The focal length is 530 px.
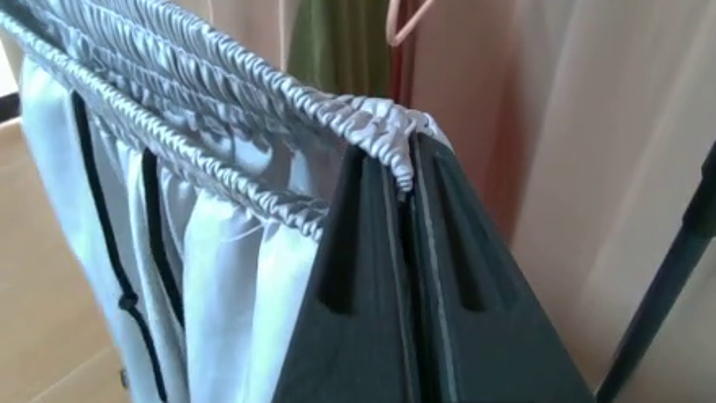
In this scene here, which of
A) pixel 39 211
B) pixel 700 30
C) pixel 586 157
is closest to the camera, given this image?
pixel 700 30

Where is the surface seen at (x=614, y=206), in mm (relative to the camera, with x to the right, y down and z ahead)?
(319, 6, 653)

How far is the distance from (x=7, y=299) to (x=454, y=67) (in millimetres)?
1177

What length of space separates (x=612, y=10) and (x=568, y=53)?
0.214 ft

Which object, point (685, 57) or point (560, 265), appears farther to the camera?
point (560, 265)

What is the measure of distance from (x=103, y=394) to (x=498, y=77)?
0.957 meters

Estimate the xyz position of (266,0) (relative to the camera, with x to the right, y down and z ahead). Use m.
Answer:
(-0.134, -0.295, 0.757)

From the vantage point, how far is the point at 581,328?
794 mm

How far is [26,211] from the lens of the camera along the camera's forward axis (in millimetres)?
1462

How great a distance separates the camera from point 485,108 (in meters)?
0.687

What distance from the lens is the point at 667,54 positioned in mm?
526

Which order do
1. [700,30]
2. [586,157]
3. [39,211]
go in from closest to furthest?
[700,30]
[586,157]
[39,211]

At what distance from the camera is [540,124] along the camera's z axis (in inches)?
25.82

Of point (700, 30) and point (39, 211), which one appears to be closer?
point (700, 30)

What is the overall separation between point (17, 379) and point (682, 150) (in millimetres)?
1247

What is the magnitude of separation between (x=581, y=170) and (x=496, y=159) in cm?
11.3

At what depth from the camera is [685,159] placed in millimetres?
564

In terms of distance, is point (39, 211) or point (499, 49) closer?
point (499, 49)

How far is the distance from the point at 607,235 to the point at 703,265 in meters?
0.110

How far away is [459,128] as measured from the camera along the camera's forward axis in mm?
736

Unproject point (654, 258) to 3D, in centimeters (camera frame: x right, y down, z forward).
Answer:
(36.9, 7.1, 65.2)

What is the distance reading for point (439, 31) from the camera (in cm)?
66.2

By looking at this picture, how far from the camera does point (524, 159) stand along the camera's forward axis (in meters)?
0.698
